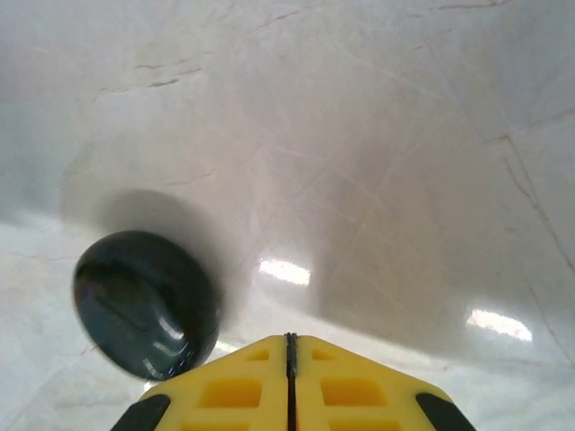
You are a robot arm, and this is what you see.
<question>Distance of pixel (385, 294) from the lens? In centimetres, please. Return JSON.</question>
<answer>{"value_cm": 9.2}</answer>
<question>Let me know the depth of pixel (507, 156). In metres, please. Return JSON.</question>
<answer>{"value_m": 0.071}</answer>
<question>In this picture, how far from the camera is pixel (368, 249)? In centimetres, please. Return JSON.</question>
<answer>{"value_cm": 8.9}</answer>
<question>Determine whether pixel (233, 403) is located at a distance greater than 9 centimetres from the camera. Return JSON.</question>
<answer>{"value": false}</answer>
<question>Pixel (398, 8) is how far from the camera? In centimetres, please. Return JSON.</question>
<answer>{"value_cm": 7.0}</answer>
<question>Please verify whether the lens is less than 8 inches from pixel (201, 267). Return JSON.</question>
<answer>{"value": true}</answer>
